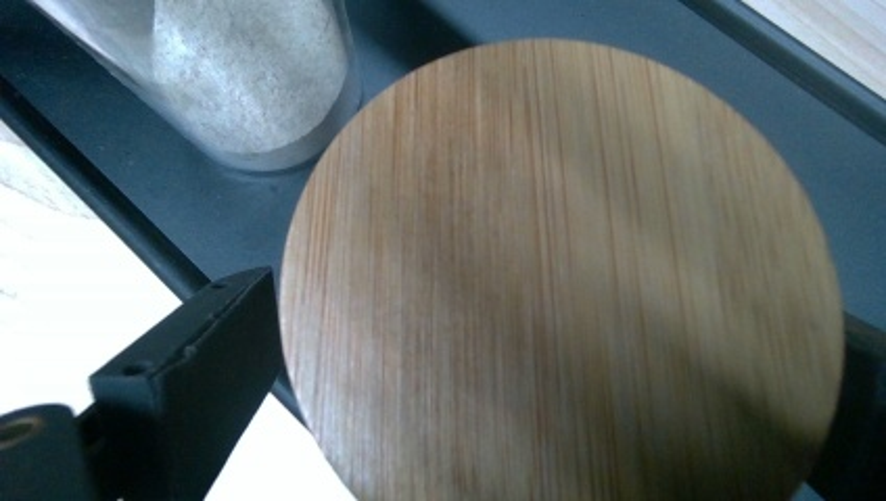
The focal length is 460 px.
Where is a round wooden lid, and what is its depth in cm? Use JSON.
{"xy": [561, 297], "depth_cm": 5.2}
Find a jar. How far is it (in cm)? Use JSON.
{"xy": [241, 67], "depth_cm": 9.5}
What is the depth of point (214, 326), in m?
0.071
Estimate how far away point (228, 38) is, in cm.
8.6
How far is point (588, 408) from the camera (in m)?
0.048
